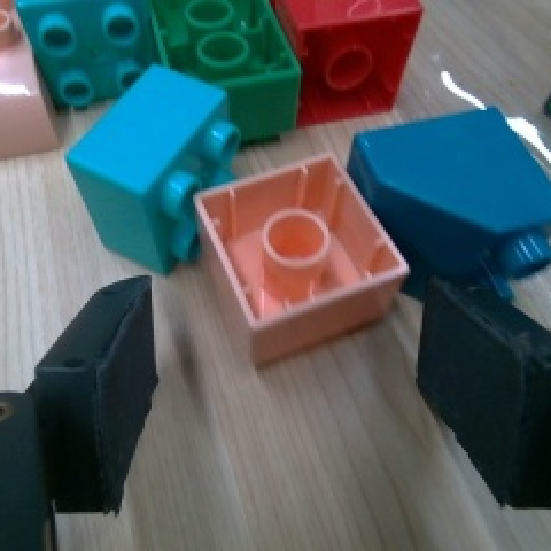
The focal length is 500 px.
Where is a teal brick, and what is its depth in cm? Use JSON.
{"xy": [145, 166], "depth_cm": 9.5}
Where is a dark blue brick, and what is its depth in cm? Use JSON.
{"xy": [453, 196], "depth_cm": 9.2}
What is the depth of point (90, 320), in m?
0.074
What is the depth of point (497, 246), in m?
0.092
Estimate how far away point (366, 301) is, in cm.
9.7
